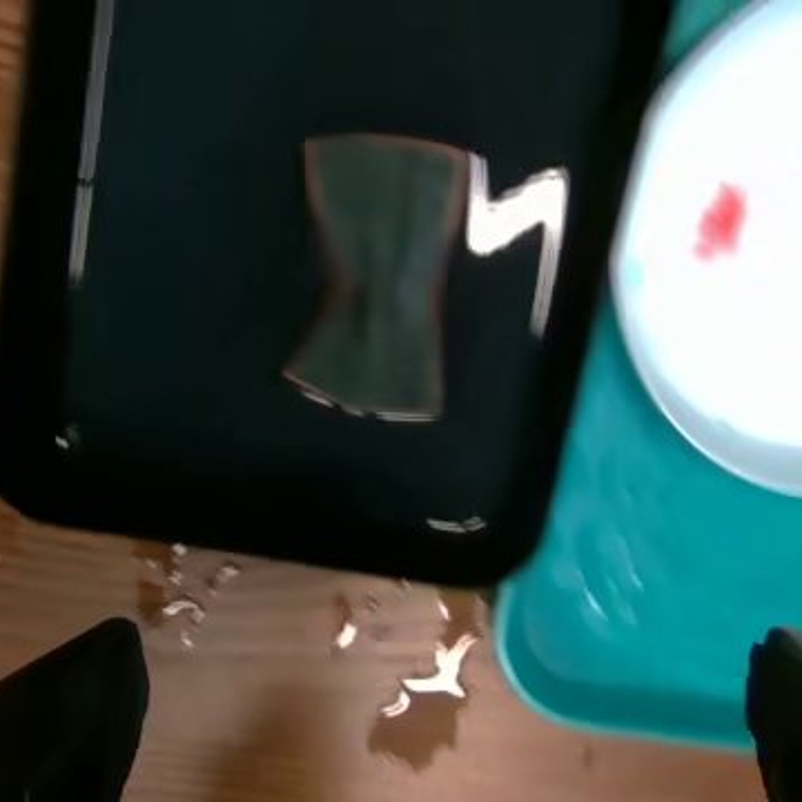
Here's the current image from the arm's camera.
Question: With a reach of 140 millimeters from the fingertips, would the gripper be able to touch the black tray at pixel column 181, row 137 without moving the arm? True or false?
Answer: false

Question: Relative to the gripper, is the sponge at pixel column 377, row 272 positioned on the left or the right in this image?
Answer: left

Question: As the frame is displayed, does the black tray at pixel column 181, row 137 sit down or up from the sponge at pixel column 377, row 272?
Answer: up

